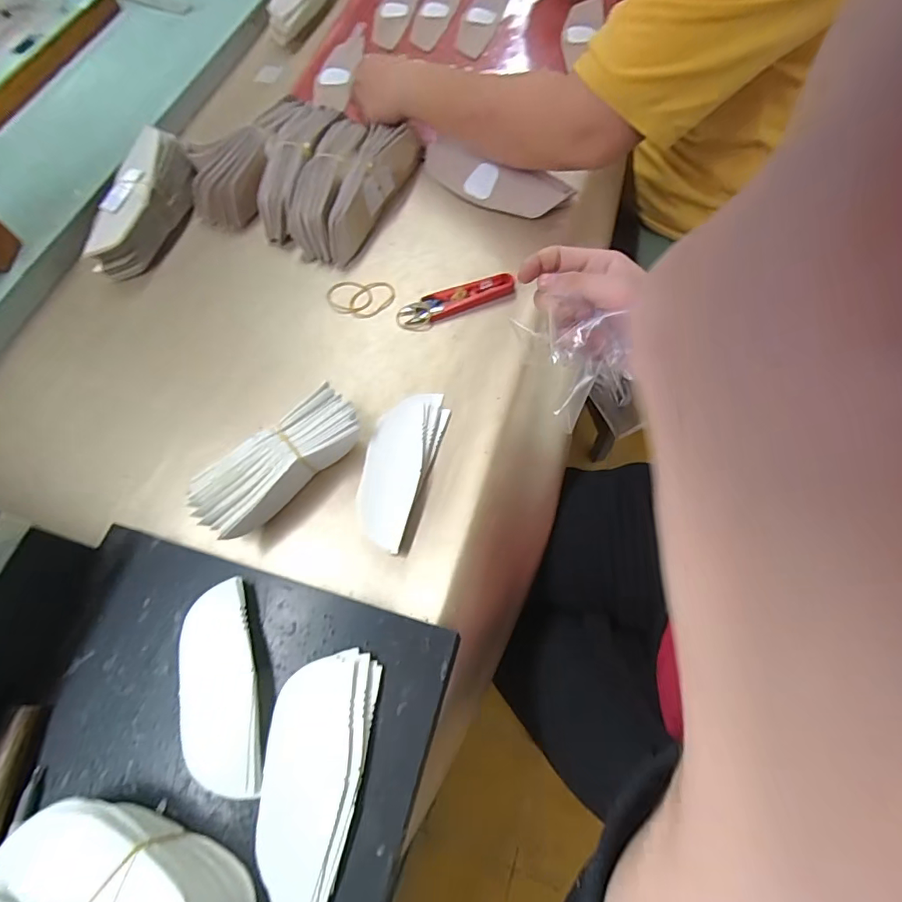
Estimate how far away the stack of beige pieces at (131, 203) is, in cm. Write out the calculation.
Opposite edges: (180, 141), (106, 277)
True span: about 17.2 cm
Apparent span = sqrt((180 - 106)^2 + (277 - 141)^2) = 155 px
Focal length: about 510 px
Distance = focal length * true span / apparent span = 510 * 17.2 / 155 = 56.6 cm
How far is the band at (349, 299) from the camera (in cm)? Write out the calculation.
Opposite edges: (325, 297), (373, 297)
True span: about 5.0 cm
Apparent span = 373 - 325 = 48 px
Distance = focal length * true span / apparent span = 510 * 5.0 / 48 = 53.1 cm
